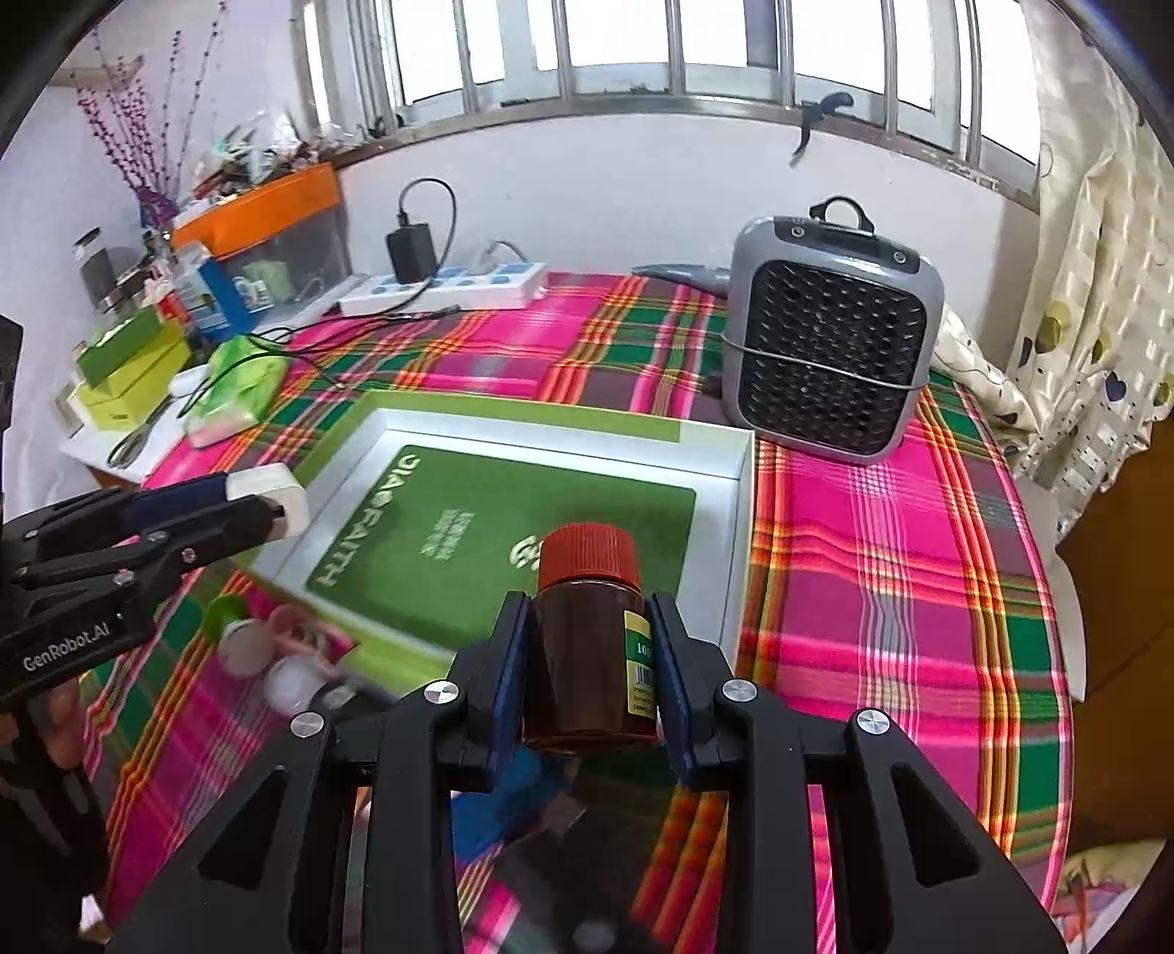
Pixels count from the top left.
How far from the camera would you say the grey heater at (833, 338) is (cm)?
18.8

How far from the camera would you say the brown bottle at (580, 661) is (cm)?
9.1

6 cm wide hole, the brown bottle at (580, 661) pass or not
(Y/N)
Y.

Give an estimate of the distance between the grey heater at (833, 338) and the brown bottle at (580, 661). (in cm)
19.3

